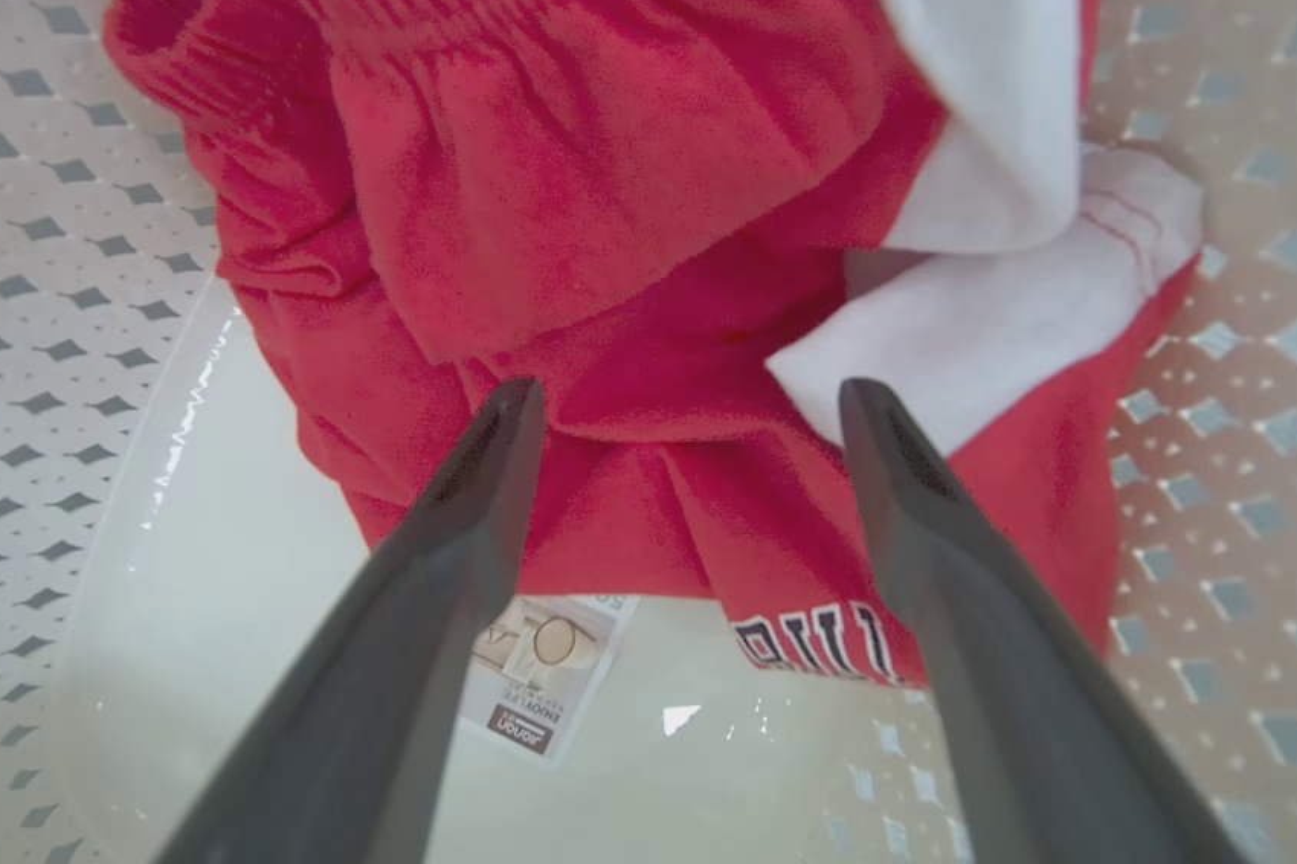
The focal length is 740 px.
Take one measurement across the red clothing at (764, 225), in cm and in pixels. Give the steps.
Physical span ≈ 17.4 cm
Edges: (218, 225), (1203, 225)
Span in pixels = 1203 - 218 = 985 px
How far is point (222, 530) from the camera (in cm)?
19.1
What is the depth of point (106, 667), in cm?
18.7
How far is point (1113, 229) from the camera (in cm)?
11.4
